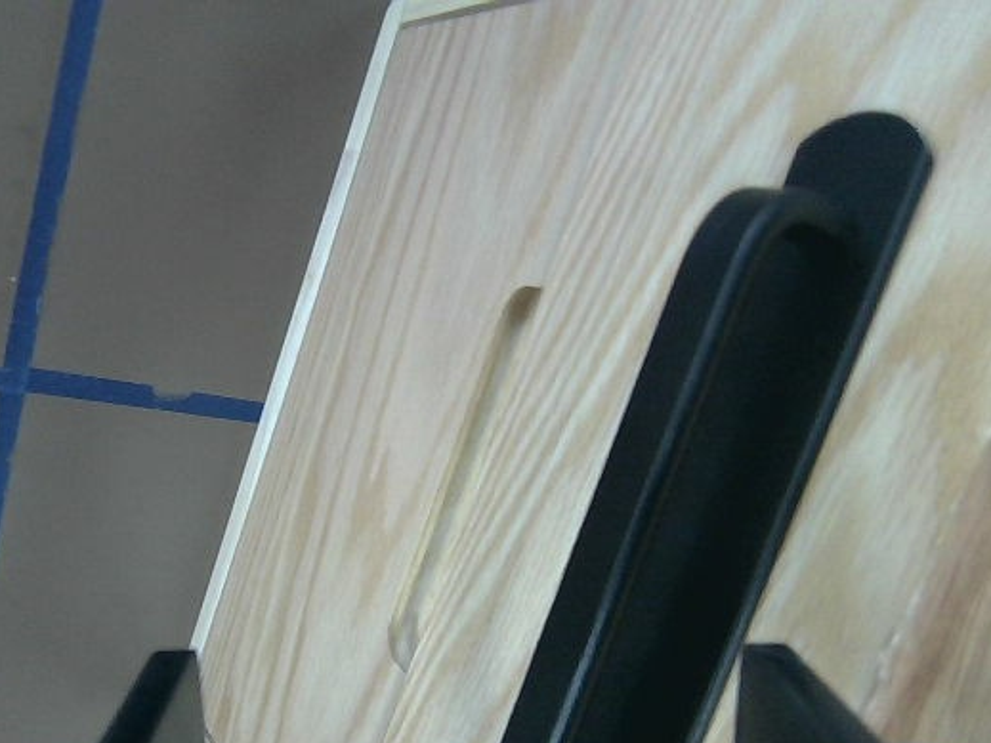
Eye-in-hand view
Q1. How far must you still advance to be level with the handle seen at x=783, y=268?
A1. It's 2.8 cm.

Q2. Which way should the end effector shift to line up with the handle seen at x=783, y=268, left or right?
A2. From what I can see, right.

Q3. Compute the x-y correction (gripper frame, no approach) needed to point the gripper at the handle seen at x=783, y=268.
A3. The gripper should go 6.1 cm to the right and 7.1 cm up.

